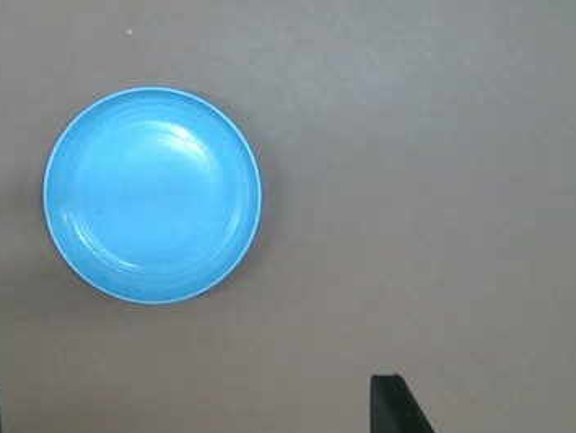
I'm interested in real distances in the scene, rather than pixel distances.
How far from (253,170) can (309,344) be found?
0.18 m

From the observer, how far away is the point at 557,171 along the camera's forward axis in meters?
0.62

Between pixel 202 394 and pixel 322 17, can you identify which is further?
pixel 202 394

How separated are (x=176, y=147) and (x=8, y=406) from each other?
0.991 feet

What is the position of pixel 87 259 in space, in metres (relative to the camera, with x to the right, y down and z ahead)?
(-0.186, 0.040, 0.573)

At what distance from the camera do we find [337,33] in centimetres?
57.6

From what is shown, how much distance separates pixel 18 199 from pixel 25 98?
0.313ft

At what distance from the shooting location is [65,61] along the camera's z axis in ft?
1.83

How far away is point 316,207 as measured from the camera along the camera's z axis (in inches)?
23.63

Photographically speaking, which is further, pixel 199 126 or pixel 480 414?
pixel 480 414

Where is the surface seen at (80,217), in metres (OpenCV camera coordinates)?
(-0.193, 0.001, 0.571)

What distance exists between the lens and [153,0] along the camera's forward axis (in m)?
0.56

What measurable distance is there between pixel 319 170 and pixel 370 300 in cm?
13.4

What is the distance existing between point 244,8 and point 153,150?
155 mm

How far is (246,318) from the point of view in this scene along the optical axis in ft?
2.01

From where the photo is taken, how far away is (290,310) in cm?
61.4

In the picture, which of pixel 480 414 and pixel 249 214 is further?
pixel 480 414

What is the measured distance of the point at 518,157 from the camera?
2.002 ft

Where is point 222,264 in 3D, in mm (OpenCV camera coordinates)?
(-61, 44, 583)

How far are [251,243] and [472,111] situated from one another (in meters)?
0.24

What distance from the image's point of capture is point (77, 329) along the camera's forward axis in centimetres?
59.9
